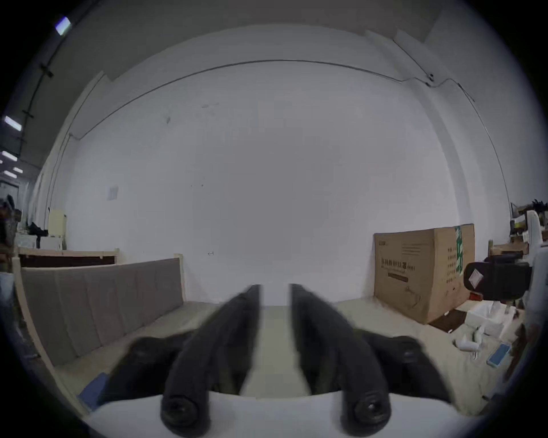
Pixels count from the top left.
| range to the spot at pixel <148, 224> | 117.2 cm |
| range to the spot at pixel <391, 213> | 113.9 cm |
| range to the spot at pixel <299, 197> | 117.2 cm |
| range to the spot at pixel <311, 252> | 112.2 cm |
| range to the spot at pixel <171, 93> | 137.1 cm |
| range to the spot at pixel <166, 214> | 118.2 cm |
